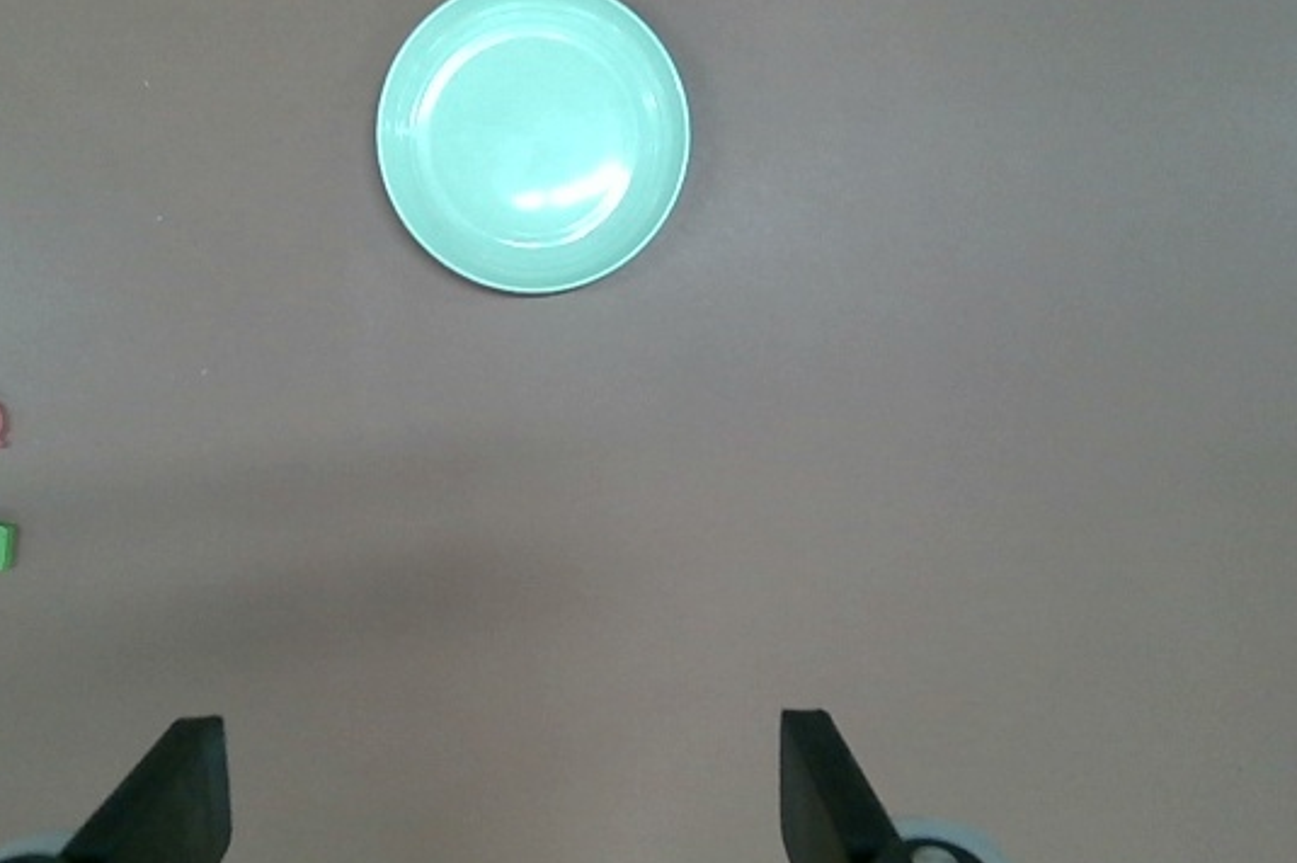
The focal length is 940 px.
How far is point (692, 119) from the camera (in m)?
0.613
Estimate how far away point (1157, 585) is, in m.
0.641
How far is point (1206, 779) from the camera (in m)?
0.651
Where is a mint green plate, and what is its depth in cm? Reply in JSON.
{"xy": [536, 110], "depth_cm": 60.6}
